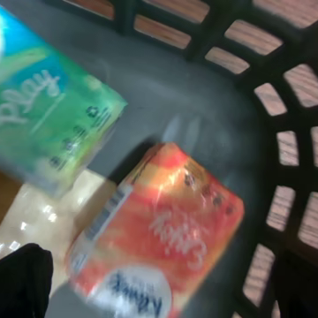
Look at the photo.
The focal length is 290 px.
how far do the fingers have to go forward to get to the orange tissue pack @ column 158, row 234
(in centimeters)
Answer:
2.7 centimeters
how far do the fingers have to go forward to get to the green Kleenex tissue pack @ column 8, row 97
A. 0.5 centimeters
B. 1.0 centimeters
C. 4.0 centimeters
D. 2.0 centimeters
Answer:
C.
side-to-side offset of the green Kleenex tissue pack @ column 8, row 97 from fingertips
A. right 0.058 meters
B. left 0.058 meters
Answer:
B.
